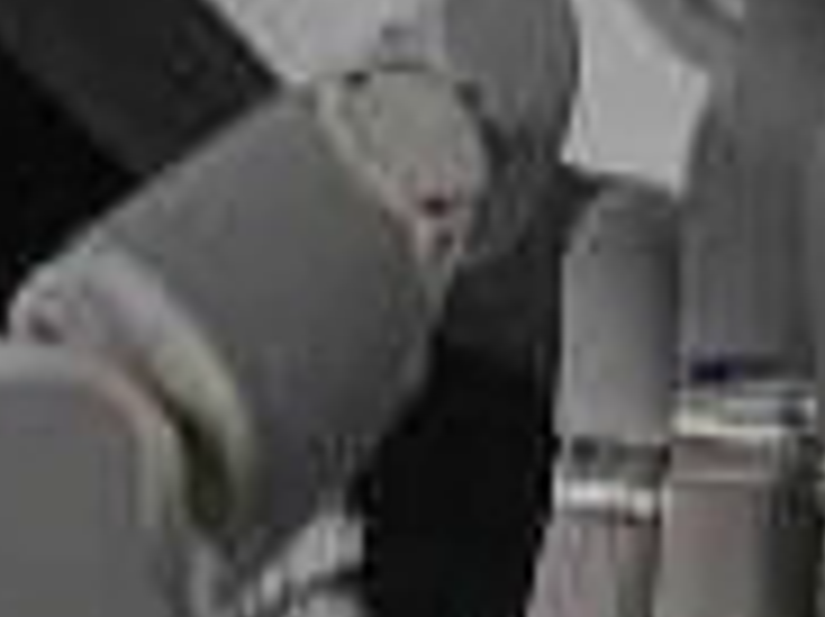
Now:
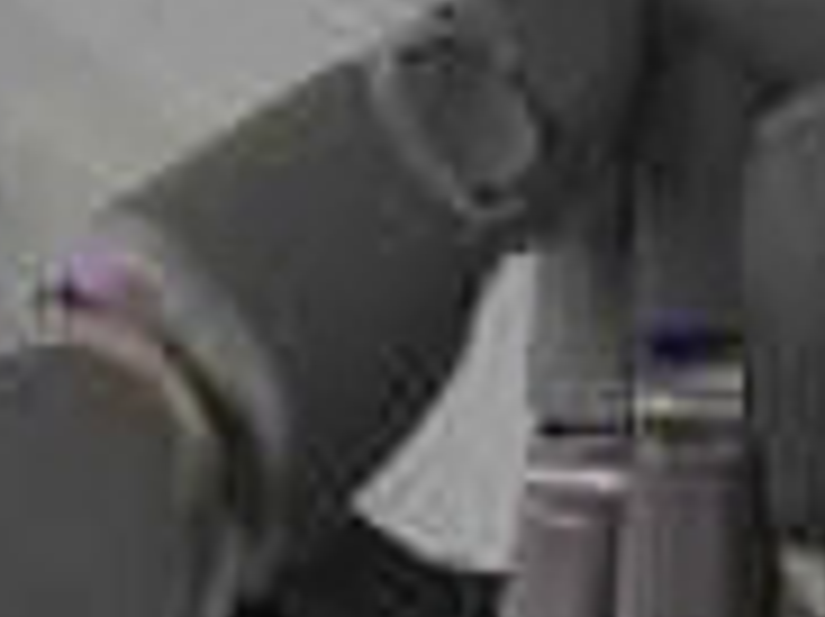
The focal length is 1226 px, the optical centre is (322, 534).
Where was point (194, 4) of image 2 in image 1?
out of view
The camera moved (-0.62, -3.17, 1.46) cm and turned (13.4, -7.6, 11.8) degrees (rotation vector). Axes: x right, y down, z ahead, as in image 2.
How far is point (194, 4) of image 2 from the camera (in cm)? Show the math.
Match in image 1: out of view, so can't triangulate
Depth ~ 14.3 cm
